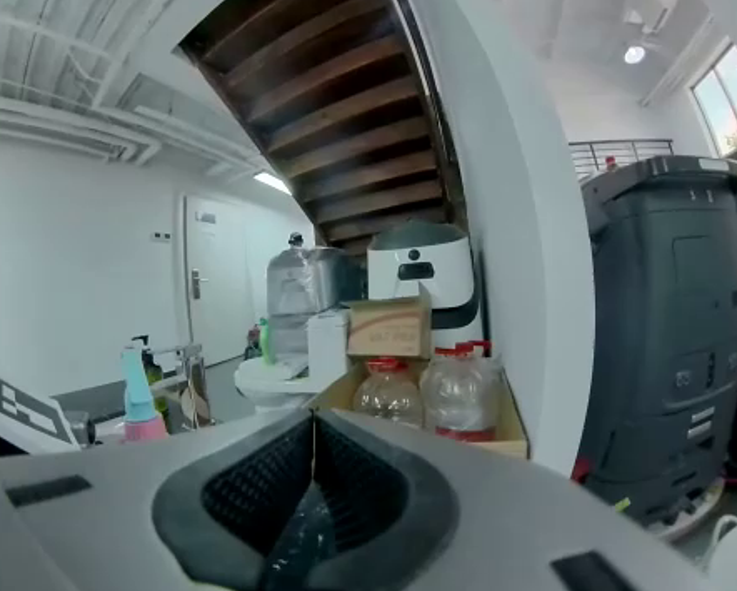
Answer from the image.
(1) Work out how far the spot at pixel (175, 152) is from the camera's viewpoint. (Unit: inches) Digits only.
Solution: 82.2
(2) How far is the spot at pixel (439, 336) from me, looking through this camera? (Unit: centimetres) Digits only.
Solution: 110.6
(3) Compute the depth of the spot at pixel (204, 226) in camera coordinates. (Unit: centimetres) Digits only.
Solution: 249.2
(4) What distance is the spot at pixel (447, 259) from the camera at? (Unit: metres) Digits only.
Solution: 1.144
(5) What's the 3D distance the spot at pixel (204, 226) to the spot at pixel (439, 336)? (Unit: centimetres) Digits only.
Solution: 279.6
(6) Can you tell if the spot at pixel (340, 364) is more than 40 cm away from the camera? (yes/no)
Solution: yes
